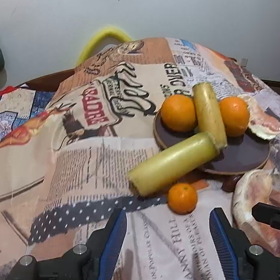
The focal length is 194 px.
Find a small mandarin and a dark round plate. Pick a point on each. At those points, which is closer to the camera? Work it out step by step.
Small mandarin: at (183, 198), depth ≈ 20.2 cm
Dark round plate: at (234, 158), depth ≈ 27.9 cm
Compare the depths: 20.2 < 27.9
Closer to the camera: small mandarin
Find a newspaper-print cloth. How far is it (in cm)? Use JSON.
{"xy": [175, 262], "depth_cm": 16.7}
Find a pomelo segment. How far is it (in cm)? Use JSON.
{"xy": [262, 122], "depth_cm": 30.2}
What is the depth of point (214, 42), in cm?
141.3
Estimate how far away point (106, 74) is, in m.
0.506
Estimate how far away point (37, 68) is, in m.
1.114
